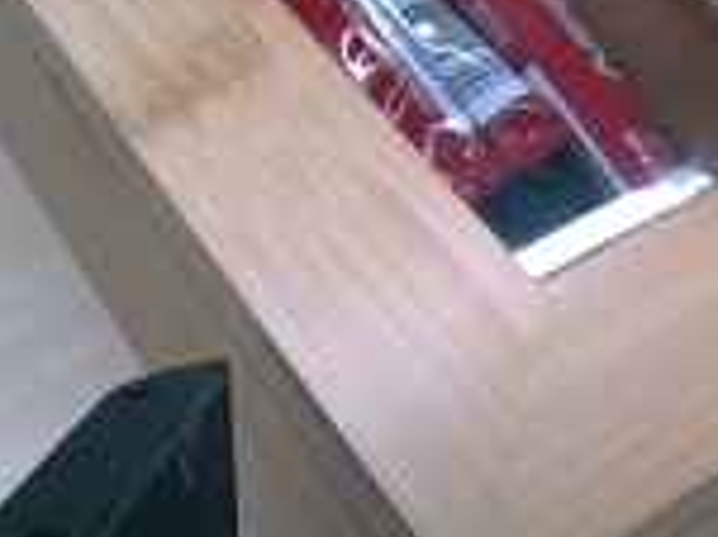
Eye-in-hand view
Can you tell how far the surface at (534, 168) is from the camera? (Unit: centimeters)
About 14.4 cm.

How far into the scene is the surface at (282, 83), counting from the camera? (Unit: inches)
It's about 4.4 in away.

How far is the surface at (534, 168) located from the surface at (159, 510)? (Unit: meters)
0.082 m or so.

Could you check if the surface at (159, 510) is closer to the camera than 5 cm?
No.

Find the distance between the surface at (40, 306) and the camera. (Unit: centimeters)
Looks like 20.4 cm.

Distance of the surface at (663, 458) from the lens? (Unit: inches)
About 3.5 in.

